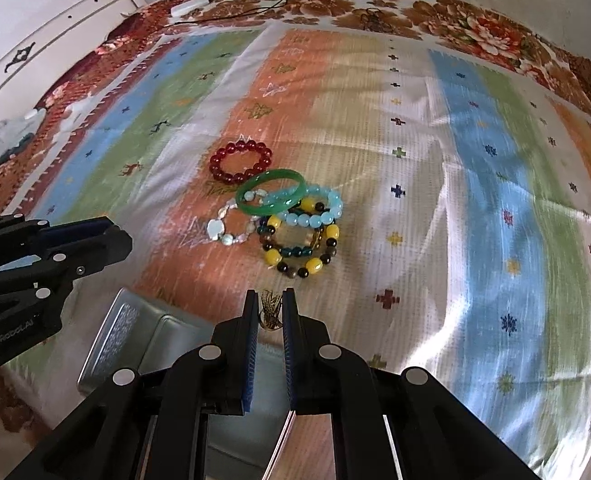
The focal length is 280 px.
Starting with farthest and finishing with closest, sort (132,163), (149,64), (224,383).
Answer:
1. (149,64)
2. (132,163)
3. (224,383)

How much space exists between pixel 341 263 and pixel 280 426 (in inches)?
5.78

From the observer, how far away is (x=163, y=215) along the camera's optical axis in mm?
276

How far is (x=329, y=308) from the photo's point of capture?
0.735ft

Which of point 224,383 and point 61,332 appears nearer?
point 224,383

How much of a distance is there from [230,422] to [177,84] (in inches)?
20.65

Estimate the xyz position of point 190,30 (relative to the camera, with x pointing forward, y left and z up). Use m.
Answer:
(0.583, 0.286, 0.595)

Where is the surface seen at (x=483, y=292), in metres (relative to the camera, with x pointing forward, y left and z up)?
(0.218, -0.179, -0.050)

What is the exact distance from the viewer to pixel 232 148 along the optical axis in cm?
32.3

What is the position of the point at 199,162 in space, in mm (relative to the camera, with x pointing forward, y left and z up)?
(318, 116, 96)

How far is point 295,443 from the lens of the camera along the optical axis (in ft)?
0.54

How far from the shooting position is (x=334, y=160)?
0.30m

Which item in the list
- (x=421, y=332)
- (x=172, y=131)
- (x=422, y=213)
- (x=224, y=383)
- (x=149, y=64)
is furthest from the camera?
(x=149, y=64)

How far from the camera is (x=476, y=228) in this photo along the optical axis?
243 millimetres

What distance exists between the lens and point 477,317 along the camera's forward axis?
0.680 ft

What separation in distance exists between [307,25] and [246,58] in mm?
220

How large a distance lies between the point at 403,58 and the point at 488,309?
46.8 cm

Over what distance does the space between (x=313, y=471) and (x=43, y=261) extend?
21.2 centimetres

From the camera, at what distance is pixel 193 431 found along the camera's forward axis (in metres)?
0.05

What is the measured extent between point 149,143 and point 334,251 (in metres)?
0.30

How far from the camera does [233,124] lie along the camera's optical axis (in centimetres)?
35.0

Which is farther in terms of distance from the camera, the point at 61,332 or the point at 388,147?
the point at 388,147

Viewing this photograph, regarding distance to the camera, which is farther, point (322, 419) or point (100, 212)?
point (100, 212)
